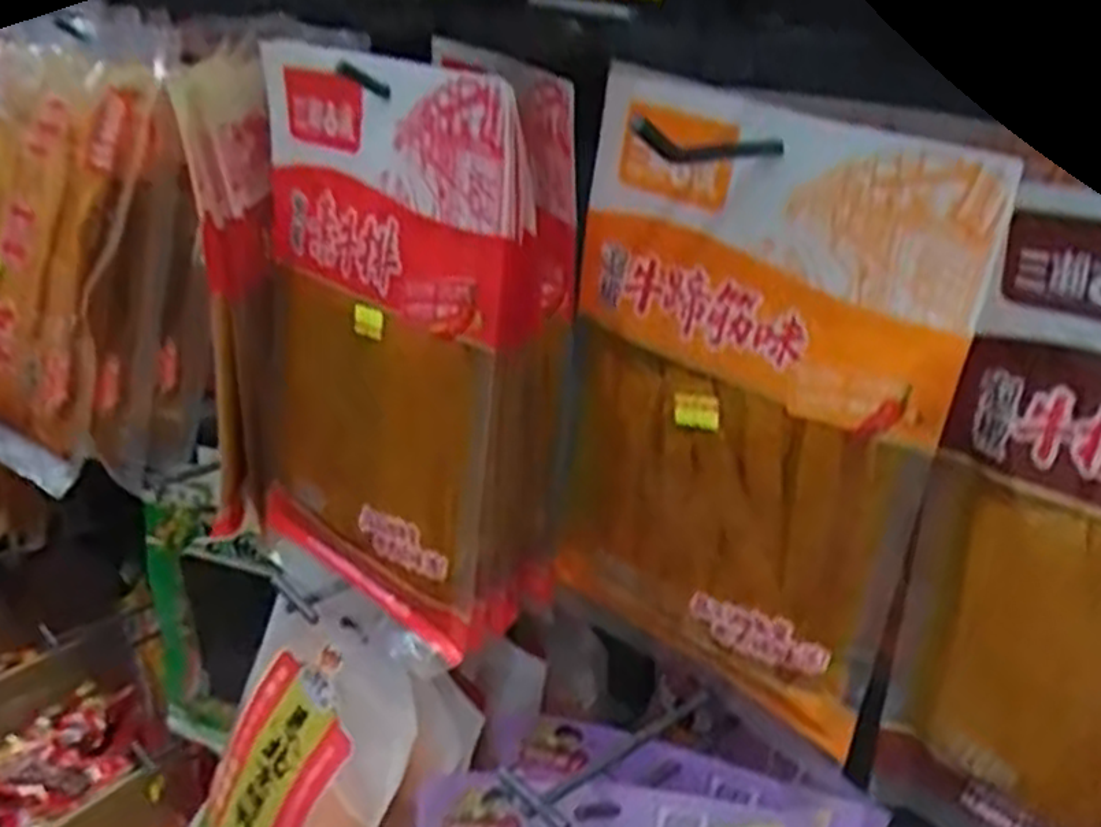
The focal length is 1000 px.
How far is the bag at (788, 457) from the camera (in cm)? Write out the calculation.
Edges: (981, 148), (813, 744)
Real size ≈ 25.6 cm
Apparent size = √((981 - 813)² + (744 - 148)²) = 619 px
Distance from the camera = focal length × real size / apparent size = 1000 × 25.6 / 619 = 41.4 cm
